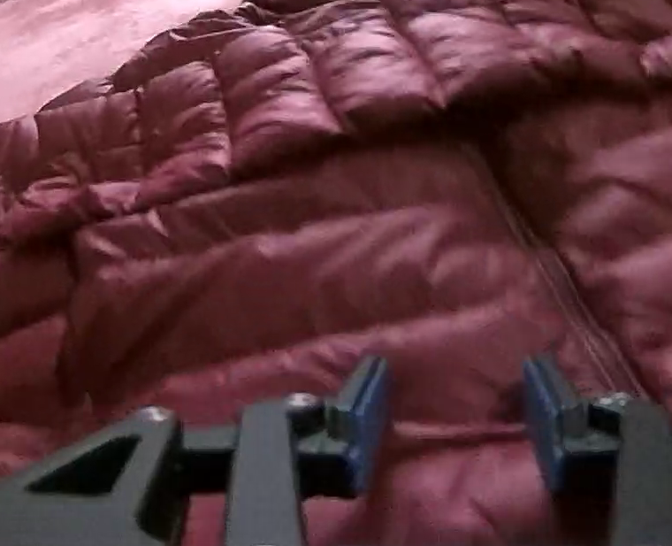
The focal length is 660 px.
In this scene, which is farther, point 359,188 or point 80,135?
point 80,135

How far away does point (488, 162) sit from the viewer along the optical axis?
230 millimetres

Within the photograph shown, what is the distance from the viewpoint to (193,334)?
0.671ft

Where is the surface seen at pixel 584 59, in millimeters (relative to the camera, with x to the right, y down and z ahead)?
(91, -80, 228)

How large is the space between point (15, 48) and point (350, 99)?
0.58m

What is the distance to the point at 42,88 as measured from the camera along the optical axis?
20.06 inches

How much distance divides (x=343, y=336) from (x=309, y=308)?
0.01 m

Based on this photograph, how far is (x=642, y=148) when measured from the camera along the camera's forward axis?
20.4 cm

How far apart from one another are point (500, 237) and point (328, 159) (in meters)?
0.07

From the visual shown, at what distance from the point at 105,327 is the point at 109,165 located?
0.10 meters

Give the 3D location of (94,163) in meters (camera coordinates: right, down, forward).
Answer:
(-0.111, -0.047, 0.287)

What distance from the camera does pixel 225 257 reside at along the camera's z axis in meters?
0.22

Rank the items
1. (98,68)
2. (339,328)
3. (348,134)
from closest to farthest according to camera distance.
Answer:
(339,328), (348,134), (98,68)

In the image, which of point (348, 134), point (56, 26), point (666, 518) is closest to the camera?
point (666, 518)

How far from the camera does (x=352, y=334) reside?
18.8cm

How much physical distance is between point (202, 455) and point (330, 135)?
0.16m

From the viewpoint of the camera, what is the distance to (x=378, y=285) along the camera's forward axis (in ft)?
0.63

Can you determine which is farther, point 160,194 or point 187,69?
point 187,69

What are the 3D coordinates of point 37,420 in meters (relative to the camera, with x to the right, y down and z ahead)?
(-0.099, 0.048, 0.199)

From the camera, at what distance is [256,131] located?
0.24 m

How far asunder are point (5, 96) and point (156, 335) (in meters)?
0.43

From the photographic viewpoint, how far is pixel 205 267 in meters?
0.22

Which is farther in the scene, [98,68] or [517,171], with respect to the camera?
[98,68]
